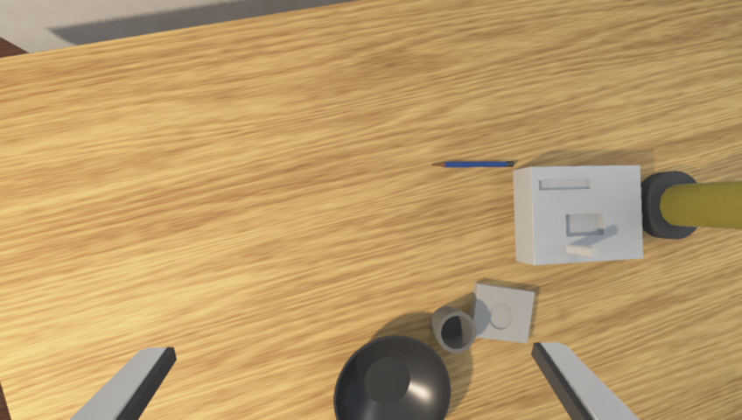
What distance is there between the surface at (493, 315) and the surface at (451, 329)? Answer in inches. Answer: 2.2
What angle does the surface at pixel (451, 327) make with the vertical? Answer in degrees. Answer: 90
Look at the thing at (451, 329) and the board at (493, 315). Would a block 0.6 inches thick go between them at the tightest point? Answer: No
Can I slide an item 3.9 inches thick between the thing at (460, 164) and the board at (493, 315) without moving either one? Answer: Yes
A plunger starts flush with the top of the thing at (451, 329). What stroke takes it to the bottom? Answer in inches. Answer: 1.2
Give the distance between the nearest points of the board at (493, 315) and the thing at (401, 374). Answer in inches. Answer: 2.0
